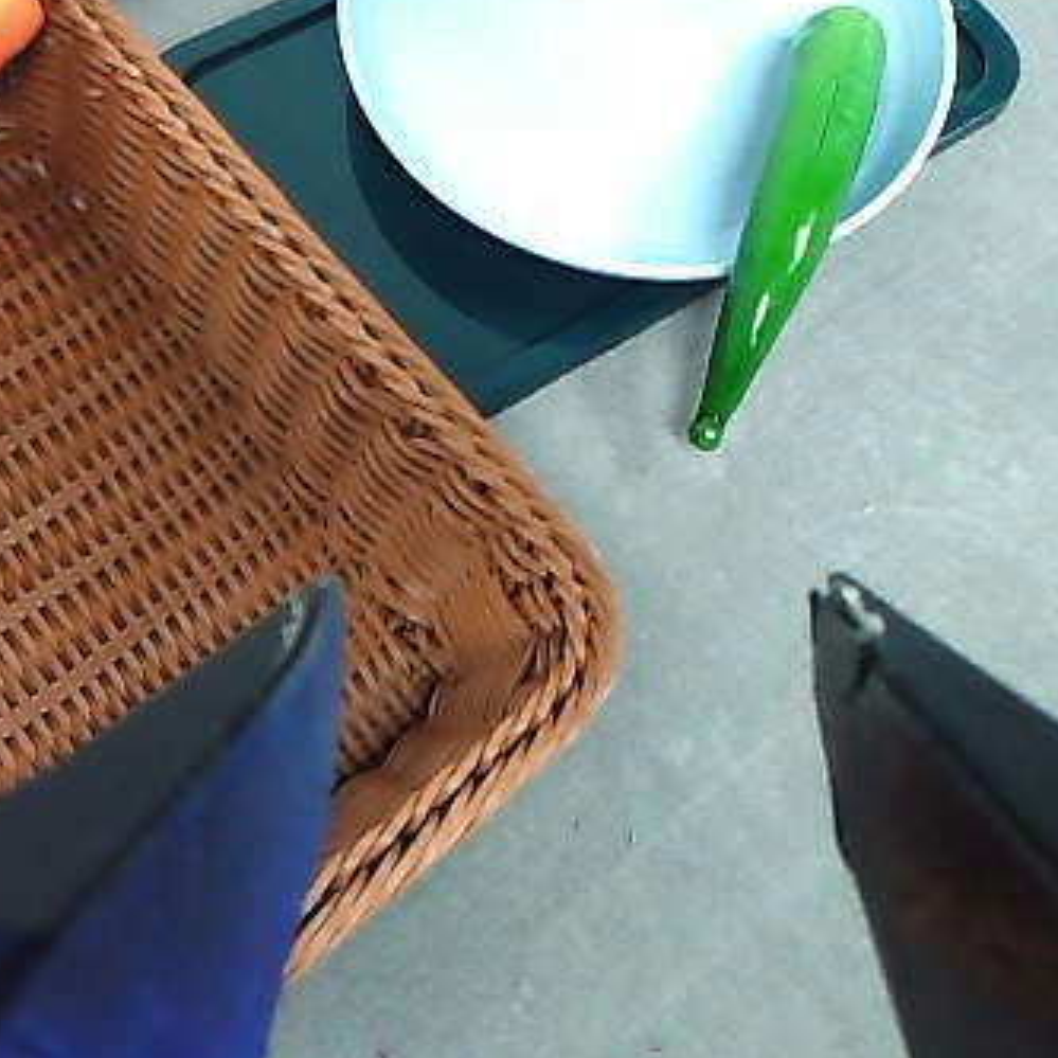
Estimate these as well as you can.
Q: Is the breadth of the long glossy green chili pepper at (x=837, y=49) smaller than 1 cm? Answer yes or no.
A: no
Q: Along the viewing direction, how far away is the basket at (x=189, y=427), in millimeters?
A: approx. 405 mm
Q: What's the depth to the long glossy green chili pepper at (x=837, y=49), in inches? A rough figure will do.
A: approx. 18 in
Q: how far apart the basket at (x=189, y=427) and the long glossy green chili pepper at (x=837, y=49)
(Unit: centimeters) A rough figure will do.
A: approx. 23 cm
